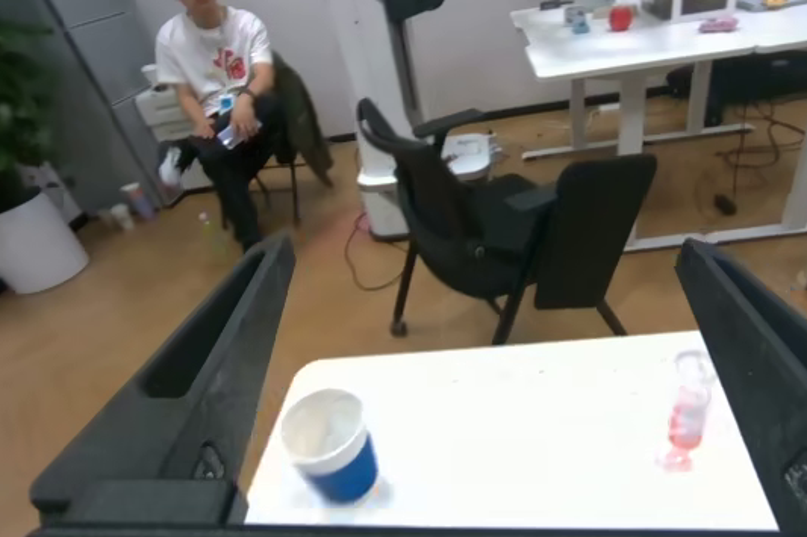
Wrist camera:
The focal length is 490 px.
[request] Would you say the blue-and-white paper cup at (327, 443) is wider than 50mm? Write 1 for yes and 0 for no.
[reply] 1
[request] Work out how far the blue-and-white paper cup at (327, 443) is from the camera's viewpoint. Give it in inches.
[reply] 16.8in
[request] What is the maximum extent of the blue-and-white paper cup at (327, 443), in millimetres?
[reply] 98mm
